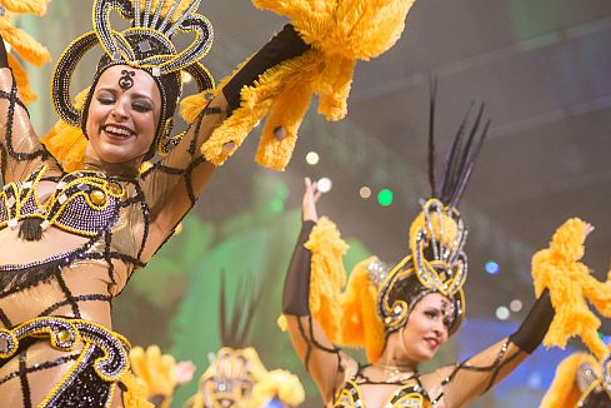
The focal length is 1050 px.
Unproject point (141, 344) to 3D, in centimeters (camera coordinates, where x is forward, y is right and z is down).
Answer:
(634, -98, 84)

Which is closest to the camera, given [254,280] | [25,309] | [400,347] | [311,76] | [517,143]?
[25,309]

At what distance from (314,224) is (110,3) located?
158 cm

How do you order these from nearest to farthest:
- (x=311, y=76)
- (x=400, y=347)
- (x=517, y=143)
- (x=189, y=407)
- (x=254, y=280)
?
(x=311, y=76) → (x=400, y=347) → (x=189, y=407) → (x=254, y=280) → (x=517, y=143)

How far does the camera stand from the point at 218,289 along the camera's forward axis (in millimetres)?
7034

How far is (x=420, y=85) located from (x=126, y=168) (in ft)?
19.5

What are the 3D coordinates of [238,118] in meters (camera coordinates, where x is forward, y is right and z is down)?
(2.55, -0.16, -0.21)

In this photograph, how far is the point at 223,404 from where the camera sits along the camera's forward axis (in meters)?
5.64

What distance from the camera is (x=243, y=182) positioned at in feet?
23.9

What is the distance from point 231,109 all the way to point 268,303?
4949mm

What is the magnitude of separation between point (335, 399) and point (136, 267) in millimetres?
1420

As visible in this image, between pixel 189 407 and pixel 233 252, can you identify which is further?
pixel 233 252

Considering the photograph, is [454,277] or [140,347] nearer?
[454,277]

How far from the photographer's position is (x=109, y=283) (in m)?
2.37

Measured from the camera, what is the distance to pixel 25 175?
8.21 ft

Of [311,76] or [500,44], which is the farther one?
[500,44]

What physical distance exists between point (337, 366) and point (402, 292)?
1.19 ft

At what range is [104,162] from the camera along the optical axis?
255 cm

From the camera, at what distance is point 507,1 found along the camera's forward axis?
25.2 ft

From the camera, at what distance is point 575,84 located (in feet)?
28.1

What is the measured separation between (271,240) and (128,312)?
56.8 inches

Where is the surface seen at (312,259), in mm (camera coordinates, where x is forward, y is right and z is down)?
(3976, 28, 209)

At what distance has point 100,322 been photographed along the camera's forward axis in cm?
231
